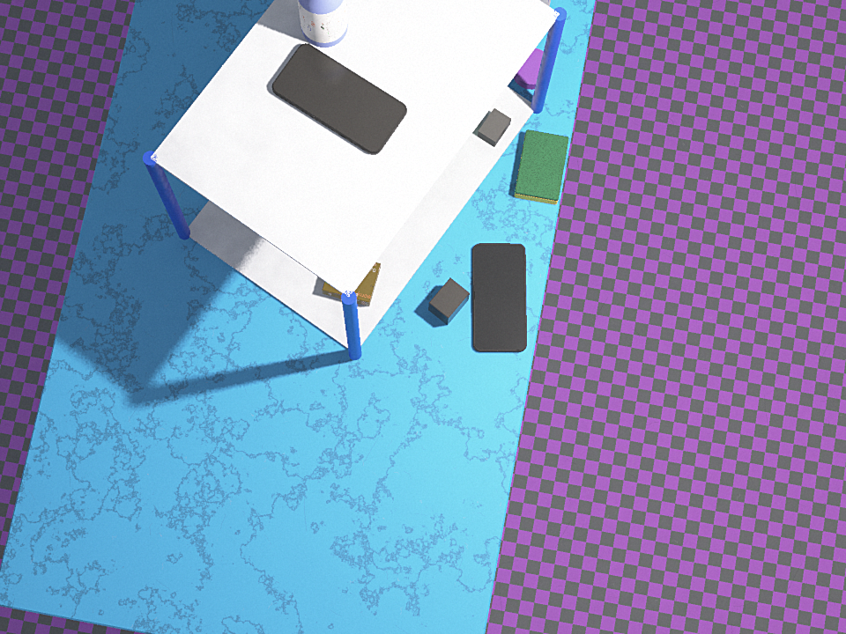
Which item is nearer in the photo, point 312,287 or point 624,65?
point 312,287

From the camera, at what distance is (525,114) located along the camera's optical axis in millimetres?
2267

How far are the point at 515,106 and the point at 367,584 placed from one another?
2.181 feet

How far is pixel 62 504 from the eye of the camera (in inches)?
84.60

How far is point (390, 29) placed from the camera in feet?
6.405

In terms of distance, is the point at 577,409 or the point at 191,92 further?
the point at 577,409

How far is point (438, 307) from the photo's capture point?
7.112ft

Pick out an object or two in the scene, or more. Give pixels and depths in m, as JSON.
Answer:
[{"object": "phone", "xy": [499, 298], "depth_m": 2.209}]

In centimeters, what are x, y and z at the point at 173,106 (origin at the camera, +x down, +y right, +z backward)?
(-28.3, -33.6, -226.7)

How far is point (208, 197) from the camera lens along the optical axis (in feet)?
6.248

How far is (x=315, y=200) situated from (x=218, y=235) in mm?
352

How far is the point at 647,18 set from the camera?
3087mm

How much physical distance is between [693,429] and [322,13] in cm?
132.9

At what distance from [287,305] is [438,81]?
0.419 meters

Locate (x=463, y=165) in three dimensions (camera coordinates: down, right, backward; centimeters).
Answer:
(-20.3, 5.3, -225.0)

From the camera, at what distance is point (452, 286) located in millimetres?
2174

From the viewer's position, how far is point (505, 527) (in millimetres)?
2880

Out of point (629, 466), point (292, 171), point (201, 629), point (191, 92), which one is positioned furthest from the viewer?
point (629, 466)
